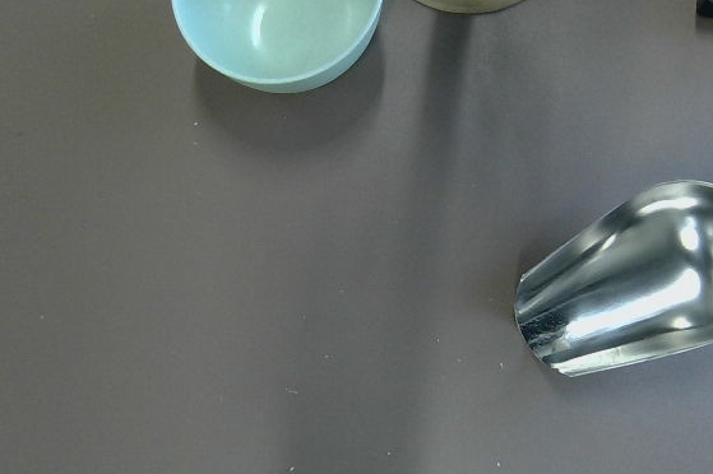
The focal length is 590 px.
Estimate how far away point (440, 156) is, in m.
0.40
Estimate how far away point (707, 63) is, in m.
0.39
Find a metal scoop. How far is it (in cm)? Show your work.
Location: (670, 273)
Edge pixels: (649, 188), (691, 349)
Apparent span = √((691 − 649)² + (349 − 188)²) = 166 px
Real span ≈ 10.1 cm
Distance from the camera = focal length × real span / apparent span = 590 × 10.1 / 166 = 35.9 cm
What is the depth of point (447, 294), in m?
0.39
